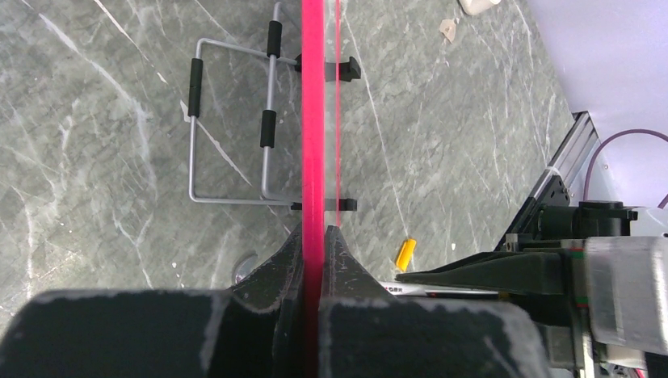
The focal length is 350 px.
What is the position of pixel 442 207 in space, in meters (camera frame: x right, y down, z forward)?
(0.153, 0.027, 0.491)

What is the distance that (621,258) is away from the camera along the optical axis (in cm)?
14.0

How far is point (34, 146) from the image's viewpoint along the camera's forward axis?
26.2cm

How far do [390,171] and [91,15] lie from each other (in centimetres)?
33.5

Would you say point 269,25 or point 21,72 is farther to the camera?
point 269,25

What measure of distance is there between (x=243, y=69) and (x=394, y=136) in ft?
0.663

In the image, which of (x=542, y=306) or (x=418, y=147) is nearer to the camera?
(x=542, y=306)

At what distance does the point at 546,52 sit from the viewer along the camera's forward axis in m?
0.649

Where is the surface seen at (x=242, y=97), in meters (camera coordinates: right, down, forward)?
(-0.090, -0.091, 0.346)

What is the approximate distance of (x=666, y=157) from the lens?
0.682m

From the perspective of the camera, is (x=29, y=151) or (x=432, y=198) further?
(x=432, y=198)

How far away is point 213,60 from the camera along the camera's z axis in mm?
332

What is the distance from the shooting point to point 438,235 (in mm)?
486

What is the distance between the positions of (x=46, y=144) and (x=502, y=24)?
63.8cm

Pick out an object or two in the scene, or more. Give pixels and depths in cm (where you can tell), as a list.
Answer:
- desk (90, 157): 28.0 cm
- wire stand (228, 124)
- small orange scrap (405, 254): 44.6 cm
- whiteboard (313, 116): 10.2 cm

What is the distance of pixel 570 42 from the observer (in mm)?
655

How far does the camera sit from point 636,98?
65.0 centimetres
